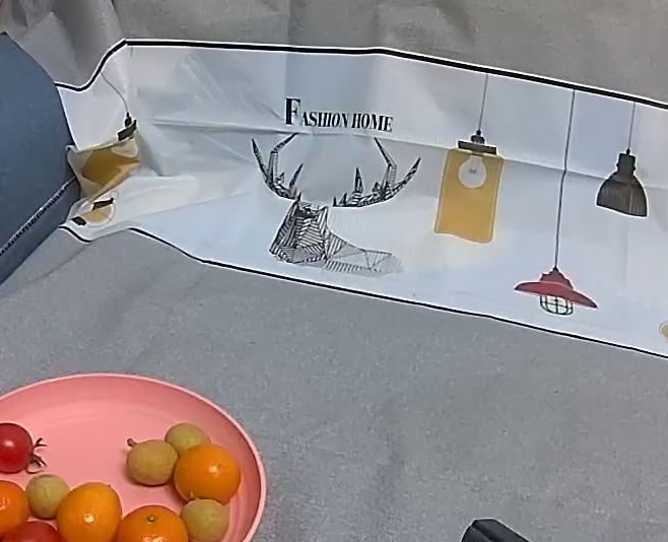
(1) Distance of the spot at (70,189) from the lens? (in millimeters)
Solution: 760
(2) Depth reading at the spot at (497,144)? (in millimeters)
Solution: 776
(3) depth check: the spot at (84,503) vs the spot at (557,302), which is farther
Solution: spot at (557,302)
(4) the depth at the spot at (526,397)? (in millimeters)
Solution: 567
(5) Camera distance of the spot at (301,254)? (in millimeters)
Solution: 717
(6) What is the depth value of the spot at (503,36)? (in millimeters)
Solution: 746
